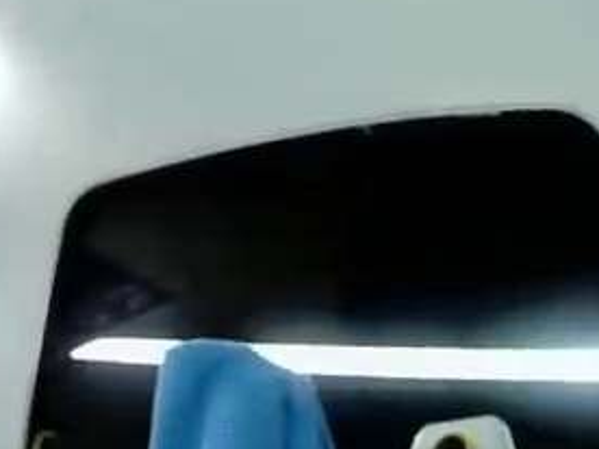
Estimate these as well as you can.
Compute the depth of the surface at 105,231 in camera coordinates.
The camera is 7.5 inches from the surface at 105,231.
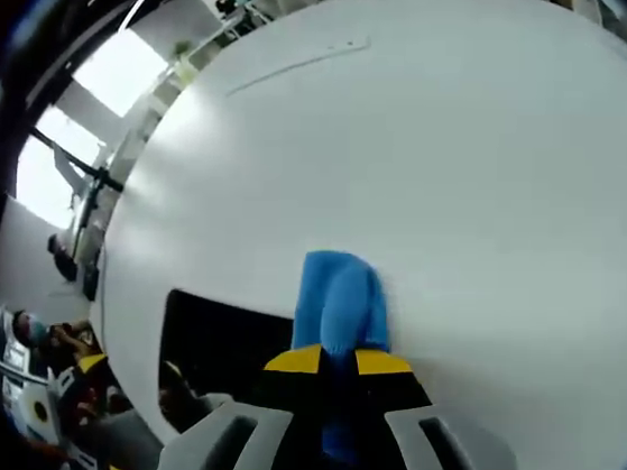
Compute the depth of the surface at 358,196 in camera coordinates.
The camera is 6.7 inches from the surface at 358,196.
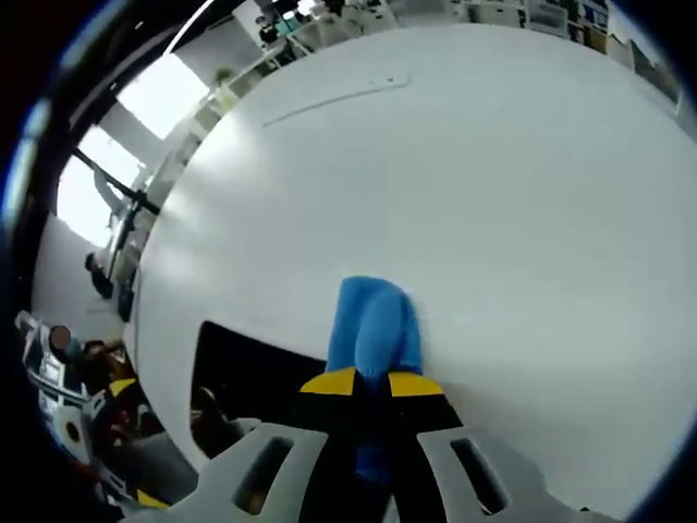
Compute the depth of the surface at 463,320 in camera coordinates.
The camera is 5.1 inches from the surface at 463,320.
